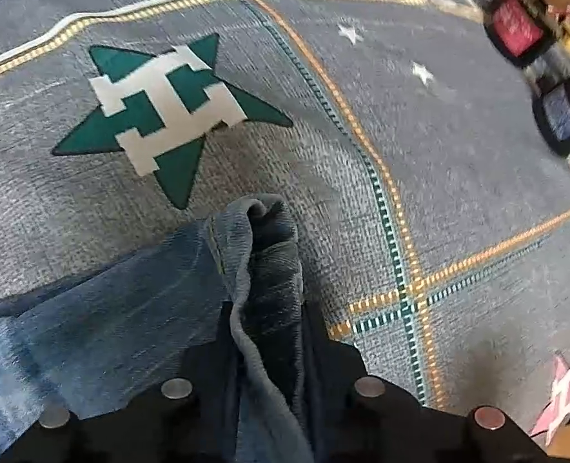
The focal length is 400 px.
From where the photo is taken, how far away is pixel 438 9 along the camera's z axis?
26.4cm

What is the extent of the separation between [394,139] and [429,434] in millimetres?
168

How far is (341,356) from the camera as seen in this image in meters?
0.095

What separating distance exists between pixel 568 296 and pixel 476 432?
0.797 ft

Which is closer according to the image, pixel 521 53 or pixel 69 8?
pixel 69 8

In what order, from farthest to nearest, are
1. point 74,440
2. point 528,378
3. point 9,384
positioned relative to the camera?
point 528,378
point 9,384
point 74,440

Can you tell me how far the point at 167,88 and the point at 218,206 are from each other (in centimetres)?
6.4

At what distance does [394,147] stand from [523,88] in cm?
17.8

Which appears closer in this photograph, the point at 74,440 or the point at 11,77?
the point at 74,440

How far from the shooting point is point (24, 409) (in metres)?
0.108

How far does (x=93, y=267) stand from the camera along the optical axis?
141 mm

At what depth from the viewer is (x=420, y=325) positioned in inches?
7.17

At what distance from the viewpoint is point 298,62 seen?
0.199m

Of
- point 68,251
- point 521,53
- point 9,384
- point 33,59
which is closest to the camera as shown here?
point 9,384

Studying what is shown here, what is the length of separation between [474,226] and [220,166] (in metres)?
0.146

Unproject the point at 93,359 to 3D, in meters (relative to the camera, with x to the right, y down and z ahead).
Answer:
(-0.066, 0.046, 0.122)

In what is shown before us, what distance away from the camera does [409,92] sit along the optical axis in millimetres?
220

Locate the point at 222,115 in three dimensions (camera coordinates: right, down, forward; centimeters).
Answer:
(-2.9, -5.4, 17.6)

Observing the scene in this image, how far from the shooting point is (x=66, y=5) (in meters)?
0.184

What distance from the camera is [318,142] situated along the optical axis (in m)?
0.186

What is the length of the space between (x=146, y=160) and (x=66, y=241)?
0.158 feet

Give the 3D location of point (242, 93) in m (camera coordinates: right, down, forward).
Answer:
(-0.020, -0.066, 0.182)
